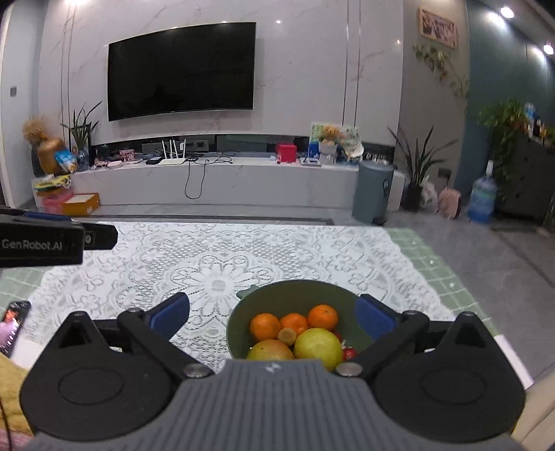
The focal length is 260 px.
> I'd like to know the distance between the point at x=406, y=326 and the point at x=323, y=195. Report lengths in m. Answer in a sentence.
Taking depth into account, the point at x=406, y=326 and the point at x=323, y=195 are 1.891 m apart.
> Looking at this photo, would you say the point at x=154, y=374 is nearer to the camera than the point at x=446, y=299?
Yes
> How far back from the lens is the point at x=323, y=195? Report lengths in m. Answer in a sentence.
The point at x=323, y=195 is at a depth of 1.912 m.
